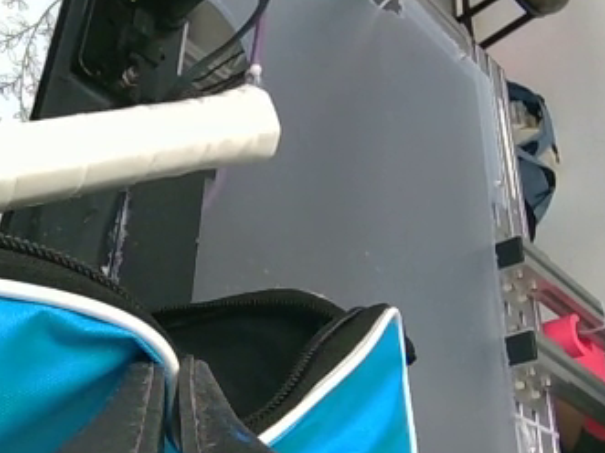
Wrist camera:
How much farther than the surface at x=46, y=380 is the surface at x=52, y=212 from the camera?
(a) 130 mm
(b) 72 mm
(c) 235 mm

c

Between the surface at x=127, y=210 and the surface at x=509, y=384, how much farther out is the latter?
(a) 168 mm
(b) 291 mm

b

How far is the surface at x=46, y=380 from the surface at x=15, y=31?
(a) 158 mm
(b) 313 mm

b

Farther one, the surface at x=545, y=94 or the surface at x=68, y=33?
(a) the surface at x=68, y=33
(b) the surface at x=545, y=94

b

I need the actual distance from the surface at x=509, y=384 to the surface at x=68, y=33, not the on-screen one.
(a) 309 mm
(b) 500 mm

b

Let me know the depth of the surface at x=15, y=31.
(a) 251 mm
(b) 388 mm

b

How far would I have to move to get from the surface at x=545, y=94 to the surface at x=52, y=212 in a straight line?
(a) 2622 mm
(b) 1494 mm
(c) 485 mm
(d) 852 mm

a

